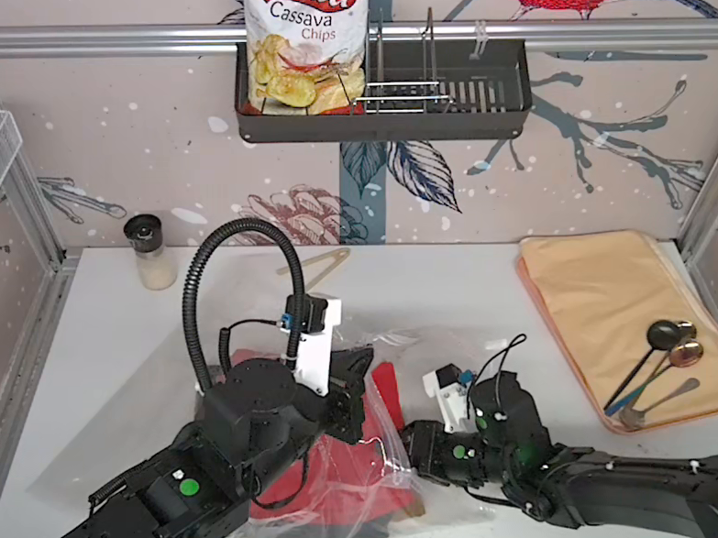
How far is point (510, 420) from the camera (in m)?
0.71
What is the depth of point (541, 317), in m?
1.13
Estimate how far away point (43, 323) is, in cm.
117.3
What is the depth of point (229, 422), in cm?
50.6
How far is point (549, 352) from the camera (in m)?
1.09
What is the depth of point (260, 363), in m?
0.55
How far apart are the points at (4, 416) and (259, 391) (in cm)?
73.4
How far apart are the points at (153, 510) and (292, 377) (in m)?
0.15
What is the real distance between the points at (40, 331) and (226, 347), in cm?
67.4
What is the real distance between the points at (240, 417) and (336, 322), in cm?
15.2
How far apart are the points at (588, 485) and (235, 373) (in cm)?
35.6
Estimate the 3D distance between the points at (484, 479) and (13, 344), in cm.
84.4
